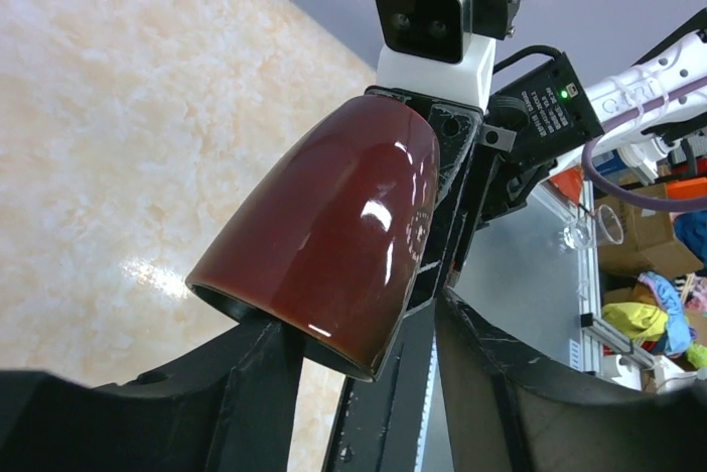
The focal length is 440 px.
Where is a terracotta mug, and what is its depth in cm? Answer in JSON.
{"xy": [311, 257], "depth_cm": 11.4}
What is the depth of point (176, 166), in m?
0.486
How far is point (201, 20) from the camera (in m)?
0.570
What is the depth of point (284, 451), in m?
0.114
